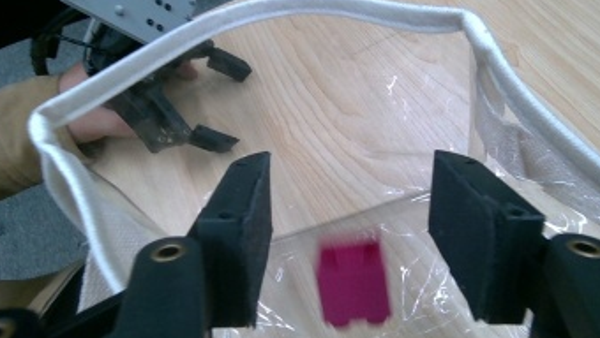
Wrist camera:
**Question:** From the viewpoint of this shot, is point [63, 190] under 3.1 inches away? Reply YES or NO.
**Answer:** NO

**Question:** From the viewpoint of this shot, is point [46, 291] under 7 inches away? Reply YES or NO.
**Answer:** NO

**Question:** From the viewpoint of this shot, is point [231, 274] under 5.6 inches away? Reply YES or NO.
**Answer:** YES

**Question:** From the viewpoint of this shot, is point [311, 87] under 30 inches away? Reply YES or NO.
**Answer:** YES

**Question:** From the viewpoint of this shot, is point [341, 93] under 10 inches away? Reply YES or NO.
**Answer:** NO

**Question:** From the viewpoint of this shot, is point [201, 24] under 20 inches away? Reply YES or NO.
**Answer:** YES

